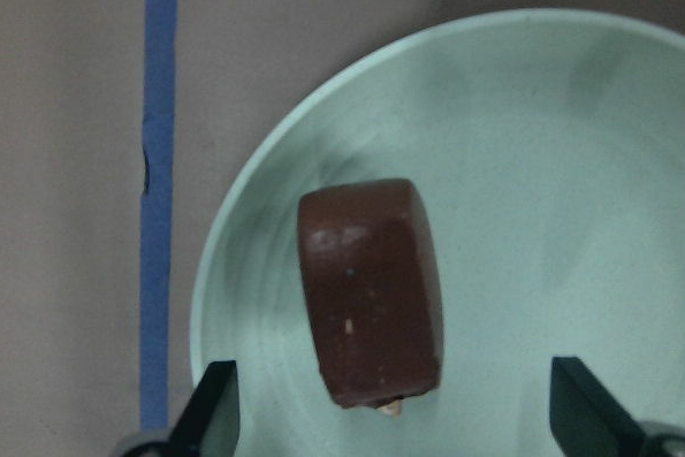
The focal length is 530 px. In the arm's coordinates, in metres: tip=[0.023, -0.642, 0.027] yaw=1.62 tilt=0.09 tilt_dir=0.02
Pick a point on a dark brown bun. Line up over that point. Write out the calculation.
Dark brown bun: at (370, 306)
Going straight down, the gripper lands at: (390, 373)
Offset right in the picture ≈ -0.007 m
Offset up in the picture ≈ 0.030 m
Picture right, in the arm's axes = (cos(yaw), sin(yaw)) = (cos(1.62), sin(1.62)) = (-0.049, 0.999)
Picture up, in the arm's axes = (-sin(yaw), cos(yaw)) = (-0.999, -0.049)
Move = offset right * picture right + offset up * picture up = -0.007 * (-0.049, 0.999) + 0.030 * (-0.999, -0.049) = (-0.030, -0.008) m
New position = tip + move = (0.023, -0.642) + (-0.030, -0.008) = (-0.007, -0.650) m
Length of the move = sqrt((-0.030)^2 + (-0.008)^2) = 0.031 m
Already lined up (within 0.02 m)? 0.031 >= 0.02, so no
